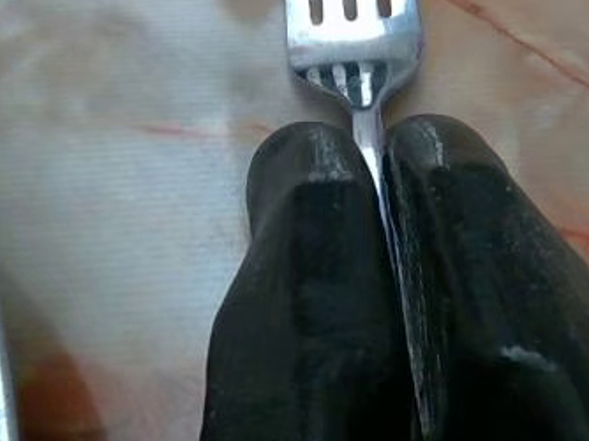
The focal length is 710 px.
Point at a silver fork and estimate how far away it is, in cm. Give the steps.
Location: (358, 57)
Opposite edges: (289, 39), (421, 32)
Span in the image = sqrt((421 - 289)^2 + (39 - 32)^2) = 132 px
Real span: about 2.5 cm
Depth = focal length * real span / span in the image = 710 * 2.5 / 132 = 13.4 cm
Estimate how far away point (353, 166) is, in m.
0.091
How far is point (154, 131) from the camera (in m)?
0.119
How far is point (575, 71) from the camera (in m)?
0.133
